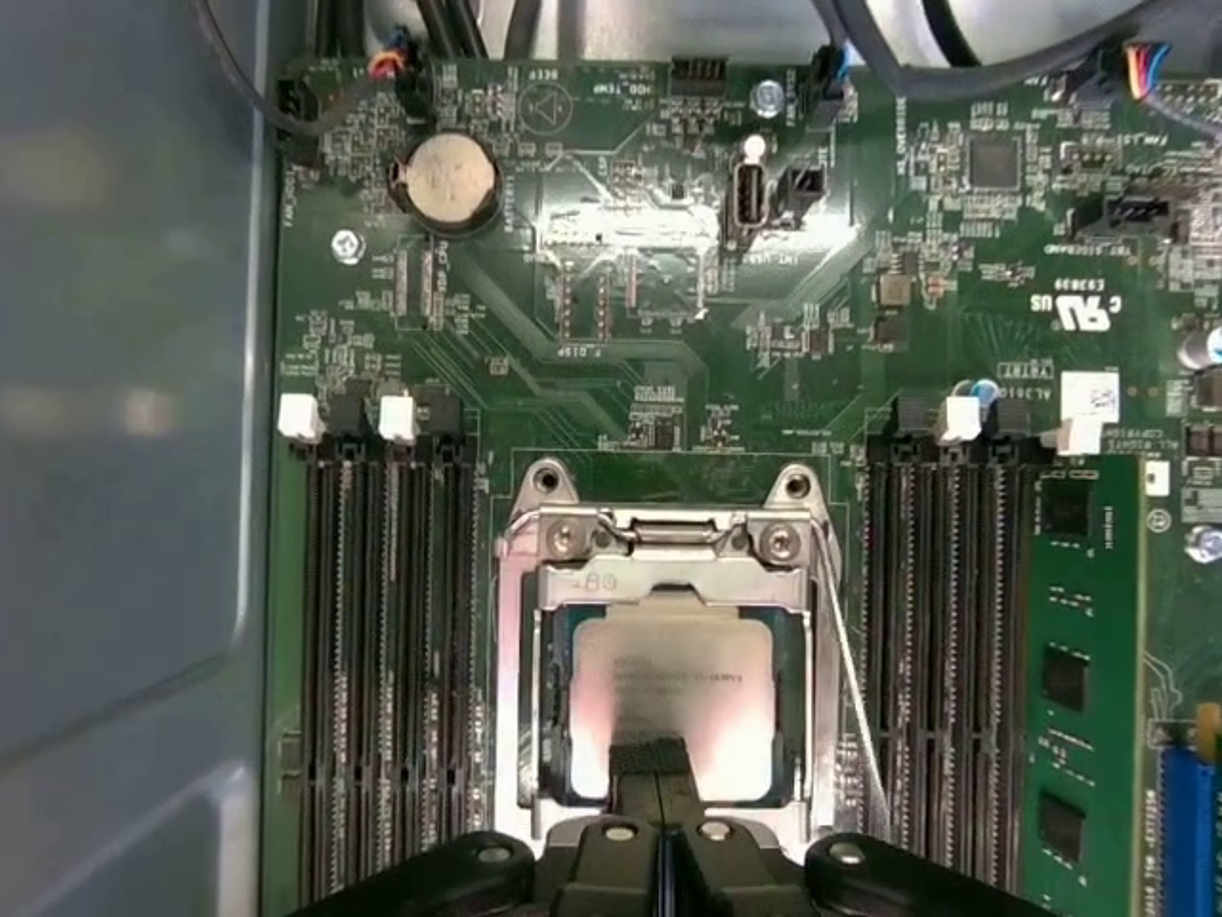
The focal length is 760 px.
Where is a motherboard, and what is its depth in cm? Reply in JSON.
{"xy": [753, 411], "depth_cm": 17.0}
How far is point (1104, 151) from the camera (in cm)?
17.1
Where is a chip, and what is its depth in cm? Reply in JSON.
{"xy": [990, 153], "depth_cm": 17.1}
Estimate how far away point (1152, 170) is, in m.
0.170
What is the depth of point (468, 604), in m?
0.168
